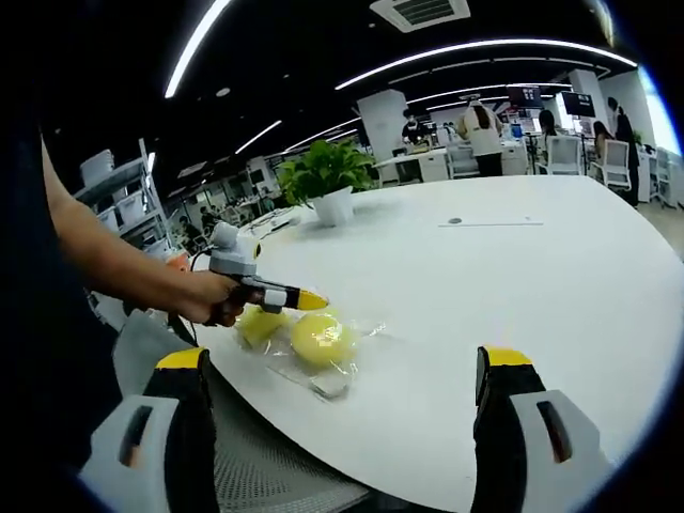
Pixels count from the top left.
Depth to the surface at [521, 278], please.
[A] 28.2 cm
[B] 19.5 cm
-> [A] 28.2 cm
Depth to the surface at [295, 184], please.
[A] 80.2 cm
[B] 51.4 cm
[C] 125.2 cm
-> [A] 80.2 cm
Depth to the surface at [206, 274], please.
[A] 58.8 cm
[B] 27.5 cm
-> [B] 27.5 cm
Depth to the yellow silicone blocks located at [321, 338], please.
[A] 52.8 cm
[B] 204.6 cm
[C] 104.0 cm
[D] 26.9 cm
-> [D] 26.9 cm
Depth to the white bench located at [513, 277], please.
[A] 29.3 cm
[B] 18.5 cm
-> [A] 29.3 cm
